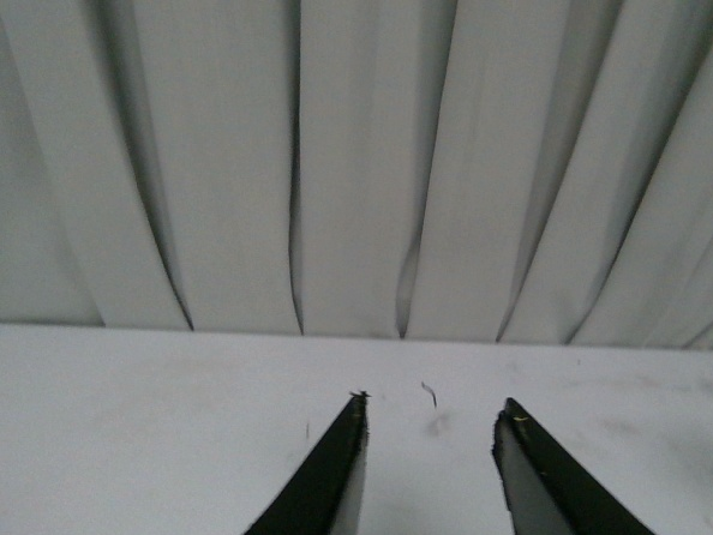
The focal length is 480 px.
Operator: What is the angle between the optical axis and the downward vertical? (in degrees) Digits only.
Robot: 62
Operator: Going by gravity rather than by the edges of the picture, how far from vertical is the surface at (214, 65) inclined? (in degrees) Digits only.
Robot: 3
